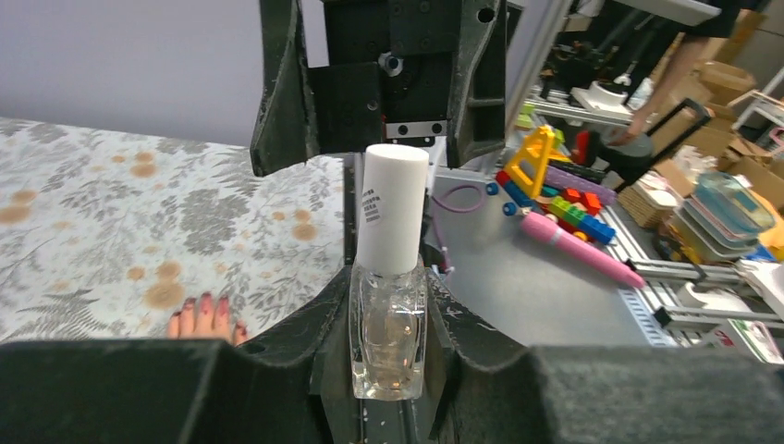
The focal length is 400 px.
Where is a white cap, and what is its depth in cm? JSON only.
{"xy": [396, 162], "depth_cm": 9.3}
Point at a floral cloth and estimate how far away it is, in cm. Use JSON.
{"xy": [145, 224], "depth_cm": 59.3}
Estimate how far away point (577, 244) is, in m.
0.723
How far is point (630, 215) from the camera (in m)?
2.429
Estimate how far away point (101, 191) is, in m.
0.624
